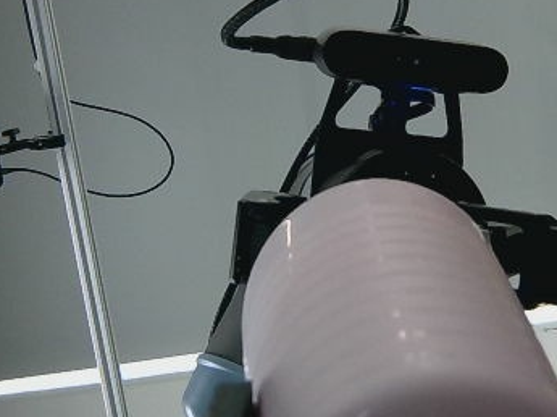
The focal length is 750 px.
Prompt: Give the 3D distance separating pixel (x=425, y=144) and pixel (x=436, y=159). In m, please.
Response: about 0.011 metres

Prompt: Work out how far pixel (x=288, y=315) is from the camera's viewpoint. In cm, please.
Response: about 15.4 centimetres

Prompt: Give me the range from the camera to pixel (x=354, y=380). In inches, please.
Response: about 4.8 inches

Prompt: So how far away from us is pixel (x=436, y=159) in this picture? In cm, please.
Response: about 32.7 centimetres

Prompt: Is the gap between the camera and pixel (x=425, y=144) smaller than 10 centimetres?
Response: no

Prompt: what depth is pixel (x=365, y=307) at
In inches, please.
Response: about 5.4 inches

